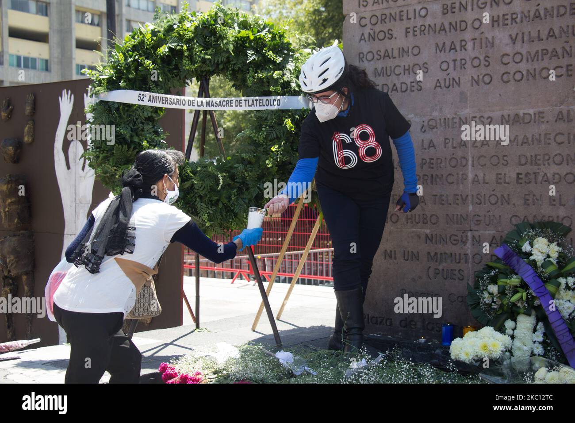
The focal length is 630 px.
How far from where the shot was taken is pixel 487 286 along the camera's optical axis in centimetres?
466

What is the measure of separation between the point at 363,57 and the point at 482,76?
1111mm

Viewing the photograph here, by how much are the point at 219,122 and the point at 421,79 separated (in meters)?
19.6

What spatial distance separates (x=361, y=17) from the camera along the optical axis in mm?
5844

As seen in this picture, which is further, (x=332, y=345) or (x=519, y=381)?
(x=332, y=345)

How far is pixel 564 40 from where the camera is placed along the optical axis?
491 centimetres

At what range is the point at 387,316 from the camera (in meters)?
5.64

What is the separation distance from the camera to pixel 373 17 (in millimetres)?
5773

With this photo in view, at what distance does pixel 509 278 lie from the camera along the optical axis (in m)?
4.55

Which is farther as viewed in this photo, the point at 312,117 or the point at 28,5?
the point at 28,5

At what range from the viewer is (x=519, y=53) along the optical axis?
509 cm

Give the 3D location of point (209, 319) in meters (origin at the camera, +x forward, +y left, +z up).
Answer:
(7.90, 0.97, -1.34)

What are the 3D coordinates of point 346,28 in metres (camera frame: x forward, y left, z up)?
(5.93, -0.55, 1.71)

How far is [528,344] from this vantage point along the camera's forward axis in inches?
169

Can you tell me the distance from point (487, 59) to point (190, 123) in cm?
2803

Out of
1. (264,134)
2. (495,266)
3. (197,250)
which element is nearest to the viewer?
(197,250)

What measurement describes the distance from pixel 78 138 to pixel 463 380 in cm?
643

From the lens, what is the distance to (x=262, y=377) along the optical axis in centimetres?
405

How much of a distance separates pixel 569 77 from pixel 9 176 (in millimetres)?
7840

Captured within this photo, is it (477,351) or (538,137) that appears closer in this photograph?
(477,351)

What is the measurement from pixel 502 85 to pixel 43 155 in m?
6.78

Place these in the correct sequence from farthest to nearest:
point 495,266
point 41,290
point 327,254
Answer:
point 327,254, point 41,290, point 495,266

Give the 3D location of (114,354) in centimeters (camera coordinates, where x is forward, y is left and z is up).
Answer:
(357, 98, -81)
